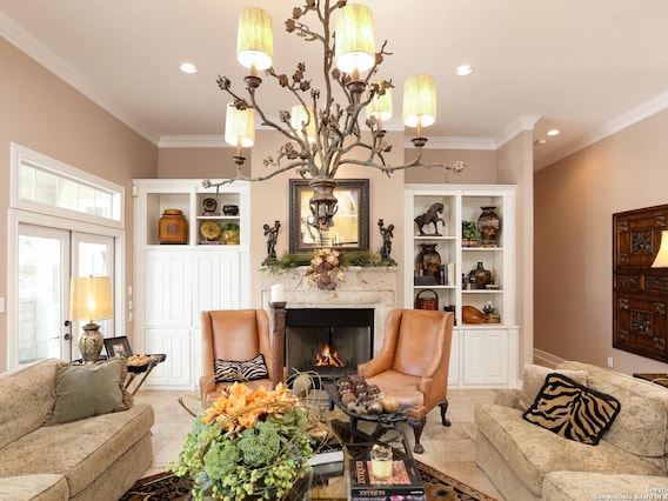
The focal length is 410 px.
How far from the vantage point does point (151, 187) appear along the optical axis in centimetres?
470

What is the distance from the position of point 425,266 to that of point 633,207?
7.35 ft

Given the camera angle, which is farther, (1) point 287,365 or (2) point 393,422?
(1) point 287,365

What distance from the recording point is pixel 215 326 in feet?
12.4

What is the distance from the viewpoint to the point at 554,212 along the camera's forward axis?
6.02 metres

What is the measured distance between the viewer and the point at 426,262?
4.99 metres

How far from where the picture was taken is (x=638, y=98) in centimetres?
407

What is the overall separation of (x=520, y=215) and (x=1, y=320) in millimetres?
5003

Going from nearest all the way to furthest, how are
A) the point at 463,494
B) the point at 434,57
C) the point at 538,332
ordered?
the point at 463,494 < the point at 434,57 < the point at 538,332

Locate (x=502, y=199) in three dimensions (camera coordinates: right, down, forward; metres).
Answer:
(2.02, -0.61, 4.98)

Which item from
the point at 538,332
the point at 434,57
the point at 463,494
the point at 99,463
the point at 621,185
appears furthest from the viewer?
the point at 538,332

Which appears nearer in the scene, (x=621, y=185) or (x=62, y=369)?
(x=62, y=369)

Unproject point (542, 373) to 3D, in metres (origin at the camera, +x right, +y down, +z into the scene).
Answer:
(1.40, 0.83, 2.80)

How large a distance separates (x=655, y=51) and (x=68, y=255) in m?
5.11

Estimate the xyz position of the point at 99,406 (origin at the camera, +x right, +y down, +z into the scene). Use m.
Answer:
(-1.51, 1.00, 2.58)

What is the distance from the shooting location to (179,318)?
15.4 ft

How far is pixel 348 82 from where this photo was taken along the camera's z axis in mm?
1799

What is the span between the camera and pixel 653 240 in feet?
13.8

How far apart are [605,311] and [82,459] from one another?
5363mm

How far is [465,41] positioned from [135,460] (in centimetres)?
372

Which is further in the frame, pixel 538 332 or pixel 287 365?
pixel 538 332

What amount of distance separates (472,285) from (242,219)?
2894 mm

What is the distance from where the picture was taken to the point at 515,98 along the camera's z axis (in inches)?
161
